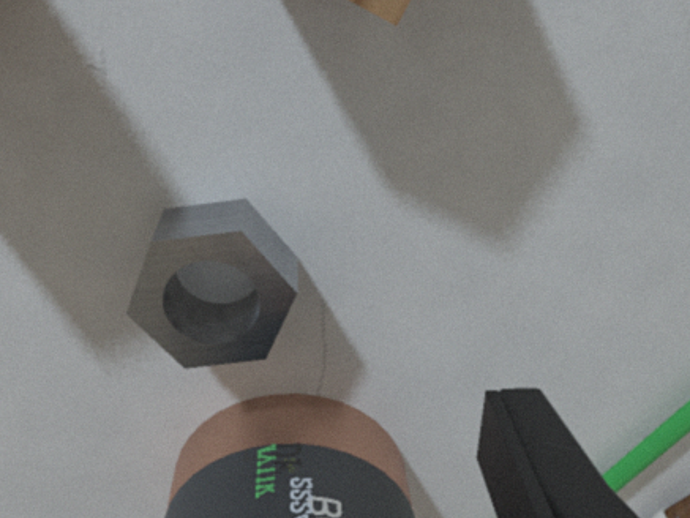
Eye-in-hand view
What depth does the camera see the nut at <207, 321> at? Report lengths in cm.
roughly 12.7 cm
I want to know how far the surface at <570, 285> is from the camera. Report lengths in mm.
roughly 136 mm
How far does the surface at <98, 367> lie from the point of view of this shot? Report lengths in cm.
roughly 13.8 cm
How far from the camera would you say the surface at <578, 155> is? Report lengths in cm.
roughly 12.4 cm
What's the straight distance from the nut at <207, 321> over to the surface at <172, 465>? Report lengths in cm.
roughly 4.4 cm
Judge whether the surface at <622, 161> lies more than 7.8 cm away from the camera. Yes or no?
yes
